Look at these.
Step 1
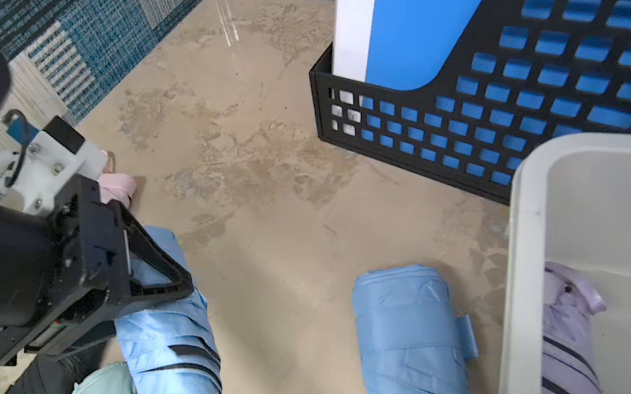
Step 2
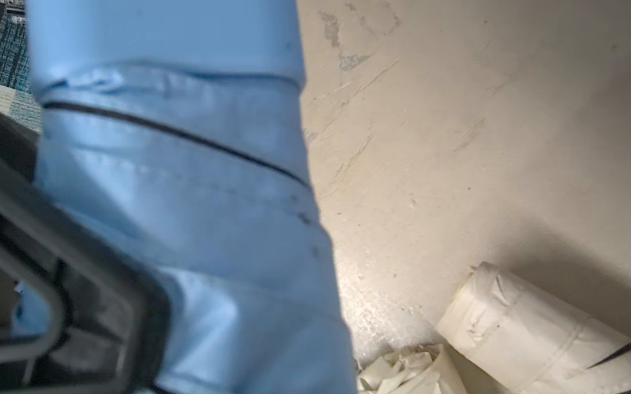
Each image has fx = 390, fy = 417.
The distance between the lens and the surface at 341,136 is 37.1 cm.
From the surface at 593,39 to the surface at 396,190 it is 14.2 cm.
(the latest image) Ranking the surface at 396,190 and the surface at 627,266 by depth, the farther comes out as the surface at 396,190.
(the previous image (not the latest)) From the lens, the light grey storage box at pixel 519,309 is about 19.9 cm away.
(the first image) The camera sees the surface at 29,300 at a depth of 15.7 cm.
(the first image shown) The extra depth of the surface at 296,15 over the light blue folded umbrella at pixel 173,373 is 42.9 cm.
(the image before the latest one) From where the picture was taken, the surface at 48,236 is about 16.9 cm away.
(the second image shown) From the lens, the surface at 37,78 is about 6.0 cm away.
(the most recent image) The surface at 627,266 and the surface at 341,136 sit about 20.7 cm from each other.
